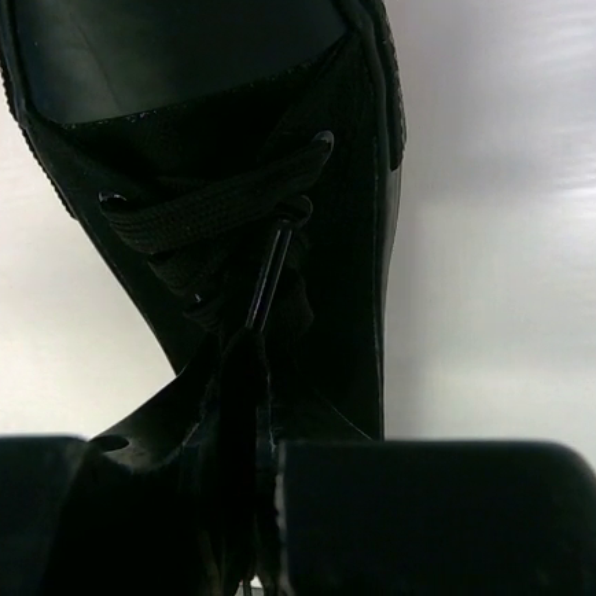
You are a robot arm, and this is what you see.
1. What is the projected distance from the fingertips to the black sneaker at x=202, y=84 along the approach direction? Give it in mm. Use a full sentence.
The gripper's remaining advance to be level with the black sneaker at x=202, y=84 is 6 millimetres.
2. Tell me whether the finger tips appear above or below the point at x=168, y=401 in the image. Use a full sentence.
The finger tips appear above the point at x=168, y=401 in the image.
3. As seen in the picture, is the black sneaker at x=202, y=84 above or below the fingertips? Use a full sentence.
In the picture, the black sneaker at x=202, y=84 is above the fingertips.
